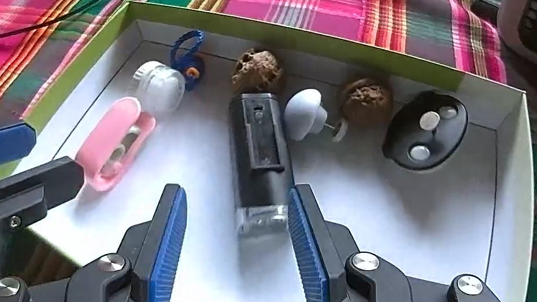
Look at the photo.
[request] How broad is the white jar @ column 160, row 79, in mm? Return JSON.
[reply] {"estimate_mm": 30}
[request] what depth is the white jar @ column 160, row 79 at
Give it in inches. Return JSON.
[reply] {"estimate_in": 7.1}
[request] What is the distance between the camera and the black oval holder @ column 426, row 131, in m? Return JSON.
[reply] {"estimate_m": 0.151}
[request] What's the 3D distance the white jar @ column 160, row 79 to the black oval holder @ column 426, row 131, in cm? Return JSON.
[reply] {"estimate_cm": 13.5}
